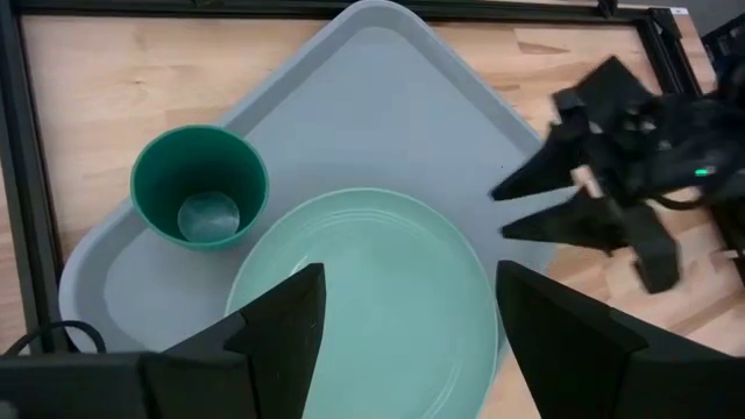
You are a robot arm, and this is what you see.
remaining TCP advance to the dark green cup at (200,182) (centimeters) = 20.3
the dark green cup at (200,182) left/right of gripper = left
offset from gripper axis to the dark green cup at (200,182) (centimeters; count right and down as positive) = (-15.5, 2.6)
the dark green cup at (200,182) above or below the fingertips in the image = above
